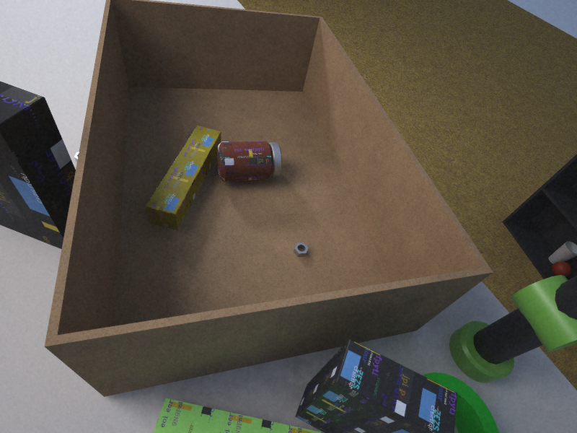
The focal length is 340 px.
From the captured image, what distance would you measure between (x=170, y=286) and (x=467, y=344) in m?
0.400

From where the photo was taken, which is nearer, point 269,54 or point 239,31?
point 239,31

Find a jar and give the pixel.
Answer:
(249,161)

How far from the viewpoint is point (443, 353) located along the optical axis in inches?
18.29

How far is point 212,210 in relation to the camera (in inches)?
21.37

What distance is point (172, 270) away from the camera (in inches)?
18.33

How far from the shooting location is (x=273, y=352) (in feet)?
1.272

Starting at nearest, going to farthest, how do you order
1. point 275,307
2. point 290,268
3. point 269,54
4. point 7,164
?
point 275,307 → point 7,164 → point 290,268 → point 269,54

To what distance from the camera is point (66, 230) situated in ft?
0.956

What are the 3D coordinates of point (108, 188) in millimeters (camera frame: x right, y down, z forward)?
(-234, -36, 438)

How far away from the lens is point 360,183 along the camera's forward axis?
58.1 centimetres

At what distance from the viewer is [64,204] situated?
0.411 metres

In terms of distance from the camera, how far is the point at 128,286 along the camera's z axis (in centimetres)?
44.1

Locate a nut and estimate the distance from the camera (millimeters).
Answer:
(301, 252), 510 millimeters

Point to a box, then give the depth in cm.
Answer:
(183,179), 52.0 cm

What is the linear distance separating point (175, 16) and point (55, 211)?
1.419ft

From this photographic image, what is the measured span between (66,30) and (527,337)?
1071 mm

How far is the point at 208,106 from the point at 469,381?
666 millimetres

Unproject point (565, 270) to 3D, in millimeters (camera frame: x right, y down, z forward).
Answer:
(1153, 224, 1399)

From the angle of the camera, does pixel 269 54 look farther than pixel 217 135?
Yes
